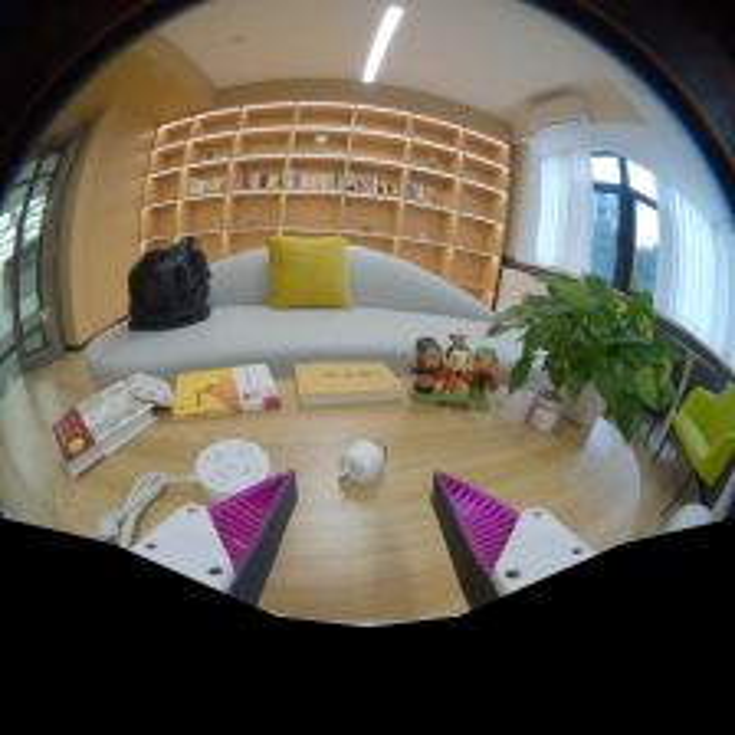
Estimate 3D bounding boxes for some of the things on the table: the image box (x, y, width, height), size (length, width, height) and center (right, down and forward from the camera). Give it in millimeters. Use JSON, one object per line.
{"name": "white power adapter", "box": [338, 436, 49, 50], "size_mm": [44, 41, 49], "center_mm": [-6, 125, 354]}

